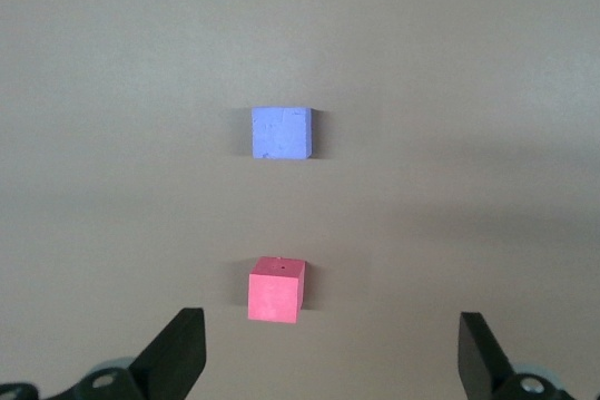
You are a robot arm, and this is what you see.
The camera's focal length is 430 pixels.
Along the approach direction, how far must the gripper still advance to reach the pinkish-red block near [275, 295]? That'd be 350 mm.
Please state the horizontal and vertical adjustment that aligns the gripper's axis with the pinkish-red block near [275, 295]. Move the gripper 93 mm to the left and 118 mm down.
